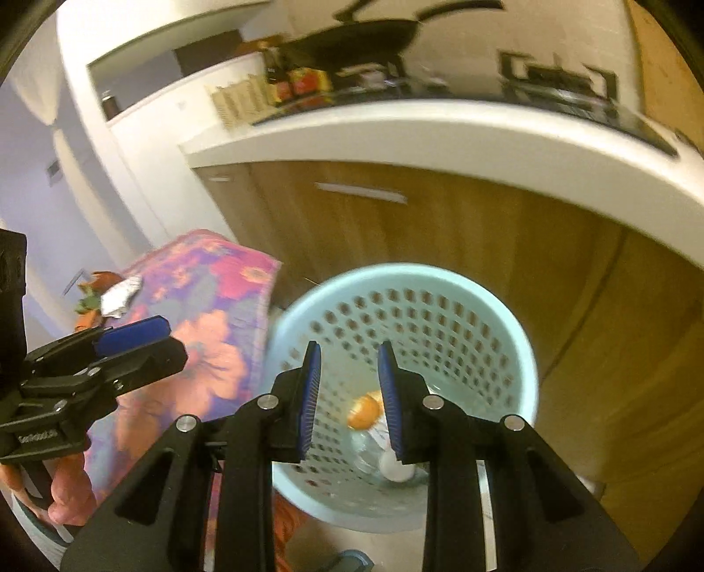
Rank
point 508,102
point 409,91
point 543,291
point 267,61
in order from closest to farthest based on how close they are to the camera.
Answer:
point 508,102
point 543,291
point 409,91
point 267,61

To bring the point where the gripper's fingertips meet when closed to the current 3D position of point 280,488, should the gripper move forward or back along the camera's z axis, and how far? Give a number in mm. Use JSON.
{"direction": "forward", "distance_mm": 42}

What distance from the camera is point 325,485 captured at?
0.208 metres

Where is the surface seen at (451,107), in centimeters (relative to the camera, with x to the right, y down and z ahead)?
(9.6, -17.0, 20.5)

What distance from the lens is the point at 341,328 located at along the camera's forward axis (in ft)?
1.138

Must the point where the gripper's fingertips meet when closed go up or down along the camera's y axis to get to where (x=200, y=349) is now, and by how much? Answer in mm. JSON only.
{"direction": "down", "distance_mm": 22}

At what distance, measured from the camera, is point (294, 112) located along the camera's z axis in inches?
15.64

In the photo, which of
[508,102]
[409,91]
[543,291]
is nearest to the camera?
[508,102]

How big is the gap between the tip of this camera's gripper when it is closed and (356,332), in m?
0.234

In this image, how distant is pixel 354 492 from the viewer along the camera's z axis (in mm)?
222

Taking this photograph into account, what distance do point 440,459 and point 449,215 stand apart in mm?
260

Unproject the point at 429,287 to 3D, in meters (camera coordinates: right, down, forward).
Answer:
(0.089, 0.002, 0.298)

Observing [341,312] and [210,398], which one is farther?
[341,312]

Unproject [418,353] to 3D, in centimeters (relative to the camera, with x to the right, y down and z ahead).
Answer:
(10.2, 10.1, 39.4)

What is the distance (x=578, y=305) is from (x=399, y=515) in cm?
26.4

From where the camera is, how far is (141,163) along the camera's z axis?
0.573 m

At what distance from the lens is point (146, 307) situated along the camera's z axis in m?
0.309

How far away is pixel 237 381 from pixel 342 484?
16.4cm

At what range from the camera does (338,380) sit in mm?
383

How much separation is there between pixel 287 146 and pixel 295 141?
0.024 metres

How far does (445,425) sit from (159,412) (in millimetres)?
242

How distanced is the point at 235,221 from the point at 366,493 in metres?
0.811

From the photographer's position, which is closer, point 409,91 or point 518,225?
point 518,225

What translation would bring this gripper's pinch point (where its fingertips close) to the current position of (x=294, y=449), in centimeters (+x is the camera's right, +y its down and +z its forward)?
(-1.7, 0.9, -6.5)

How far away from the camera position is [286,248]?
653 mm

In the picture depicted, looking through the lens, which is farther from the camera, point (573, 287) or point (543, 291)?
point (543, 291)

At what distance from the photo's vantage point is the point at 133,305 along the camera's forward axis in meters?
0.328
